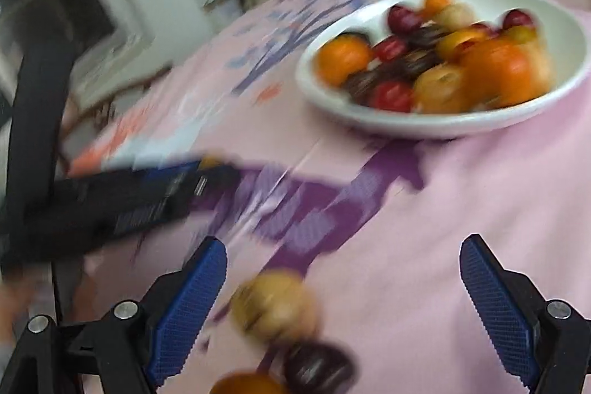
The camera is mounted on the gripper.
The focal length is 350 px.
Which vertical rule-of-thirds line is the bowl at (570, 45) farther from: right or left?

left

To put the bowl at (570, 45) at the image centre by sliding the object itself, should it move right or left?

left

